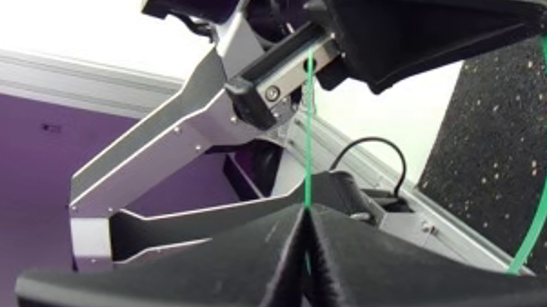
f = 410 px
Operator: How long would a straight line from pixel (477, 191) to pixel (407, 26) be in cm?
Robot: about 33.7 cm
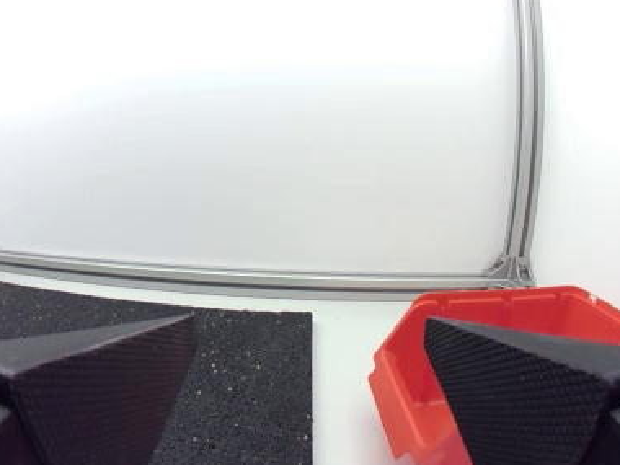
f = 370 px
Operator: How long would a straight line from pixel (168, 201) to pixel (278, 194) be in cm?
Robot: about 19.6 cm
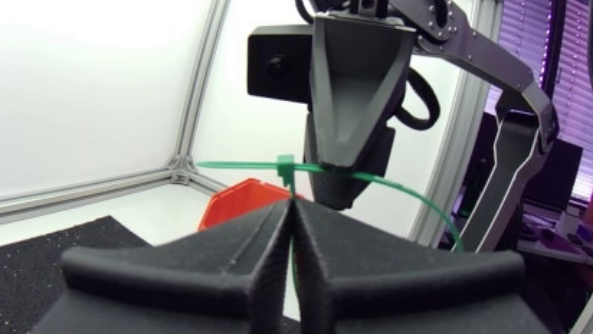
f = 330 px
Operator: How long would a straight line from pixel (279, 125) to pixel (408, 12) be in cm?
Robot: about 66.3 cm
